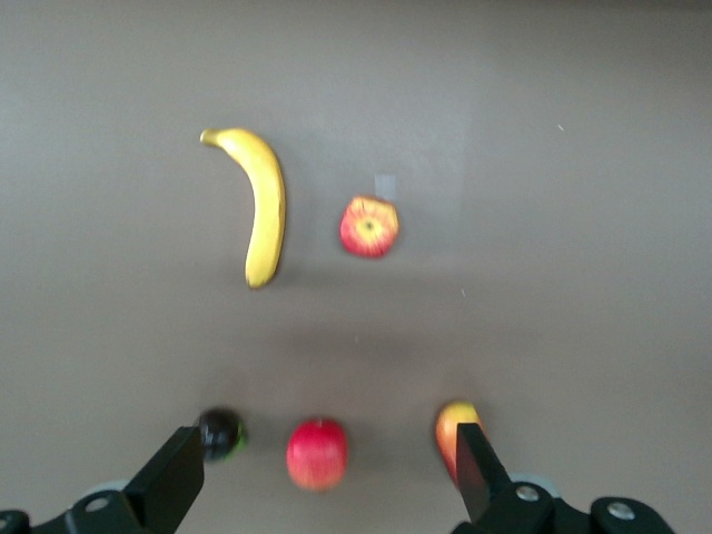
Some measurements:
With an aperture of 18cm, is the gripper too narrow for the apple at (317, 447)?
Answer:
No
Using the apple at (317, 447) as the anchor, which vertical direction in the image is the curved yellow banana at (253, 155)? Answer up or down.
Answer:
Up
